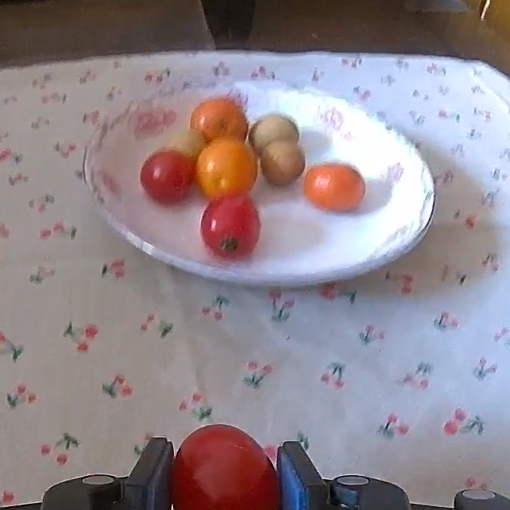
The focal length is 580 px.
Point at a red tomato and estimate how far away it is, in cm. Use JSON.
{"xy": [229, 222], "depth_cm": 26.5}
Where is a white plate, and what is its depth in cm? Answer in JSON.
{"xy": [306, 247], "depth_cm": 29.1}
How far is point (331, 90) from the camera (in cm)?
41.7
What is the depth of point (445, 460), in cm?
22.7
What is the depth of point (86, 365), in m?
0.24
